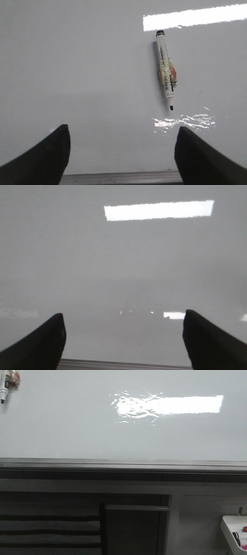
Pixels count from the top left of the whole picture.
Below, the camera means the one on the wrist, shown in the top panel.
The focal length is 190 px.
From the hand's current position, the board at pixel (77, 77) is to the left.
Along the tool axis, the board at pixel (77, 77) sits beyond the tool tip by 24 cm.
